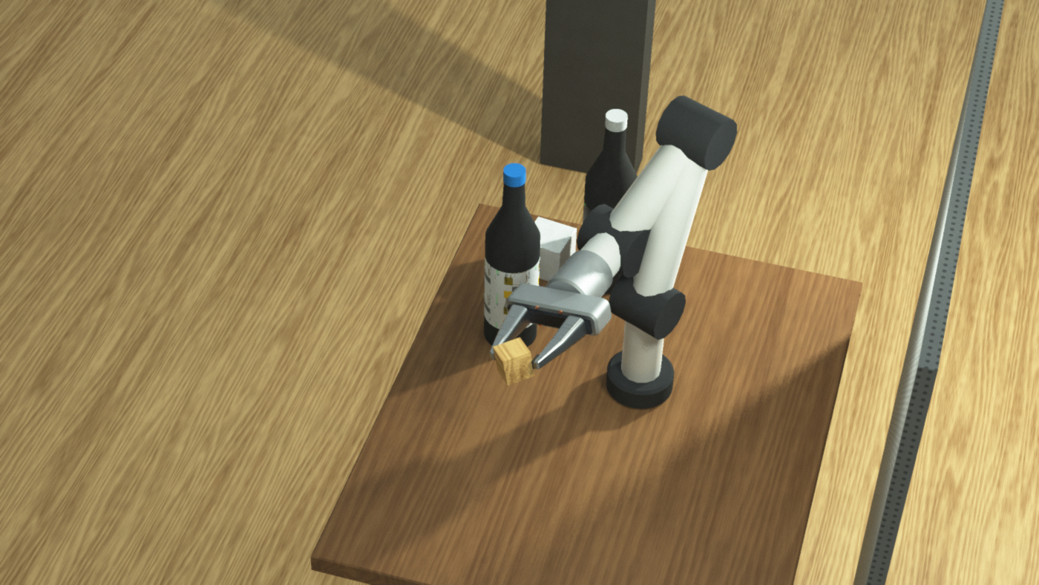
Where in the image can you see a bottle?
(510, 254)

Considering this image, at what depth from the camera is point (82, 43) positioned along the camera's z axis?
15.182ft

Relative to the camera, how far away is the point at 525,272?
2.583 m

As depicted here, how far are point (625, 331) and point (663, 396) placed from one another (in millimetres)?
113

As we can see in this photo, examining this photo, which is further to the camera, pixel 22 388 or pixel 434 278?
pixel 434 278

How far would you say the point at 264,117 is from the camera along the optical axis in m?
4.427

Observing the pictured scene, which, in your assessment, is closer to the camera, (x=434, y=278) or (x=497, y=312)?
(x=497, y=312)

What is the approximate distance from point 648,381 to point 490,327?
241mm

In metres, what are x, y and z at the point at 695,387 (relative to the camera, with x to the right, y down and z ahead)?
(0.247, 0.133, 2.636)

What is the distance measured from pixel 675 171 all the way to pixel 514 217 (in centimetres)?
25.3

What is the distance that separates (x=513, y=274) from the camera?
2.579 meters

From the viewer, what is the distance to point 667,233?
2444 mm

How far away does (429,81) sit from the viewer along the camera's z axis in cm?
454.6

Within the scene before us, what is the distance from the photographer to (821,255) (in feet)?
13.496

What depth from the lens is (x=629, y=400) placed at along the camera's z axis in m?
2.590

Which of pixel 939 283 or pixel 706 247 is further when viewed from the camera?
pixel 706 247

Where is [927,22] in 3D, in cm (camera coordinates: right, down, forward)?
(103.5, -68.5, 477.5)

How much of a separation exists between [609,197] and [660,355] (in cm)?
24.1
